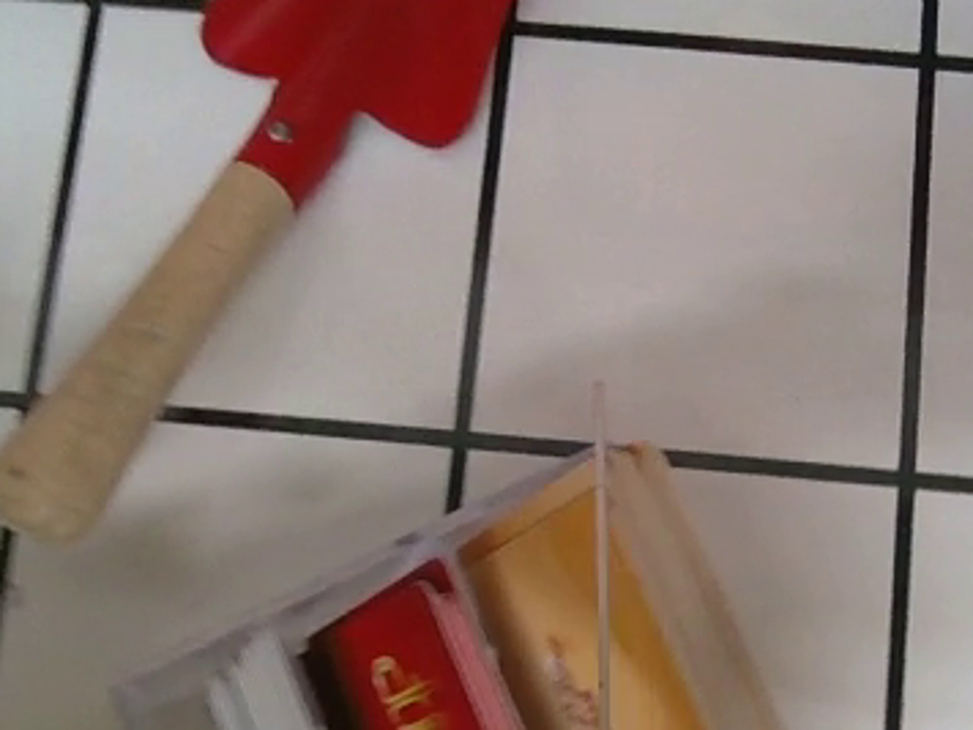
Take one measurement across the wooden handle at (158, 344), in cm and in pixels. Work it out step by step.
Physical span ≈ 9.0 cm
Edges: (13, 526), (283, 189)
Apparent span = √((283 − 13)² + (526 − 189)²) = 432 px
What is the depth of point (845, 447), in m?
0.24
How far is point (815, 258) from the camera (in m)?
0.25
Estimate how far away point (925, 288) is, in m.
0.25
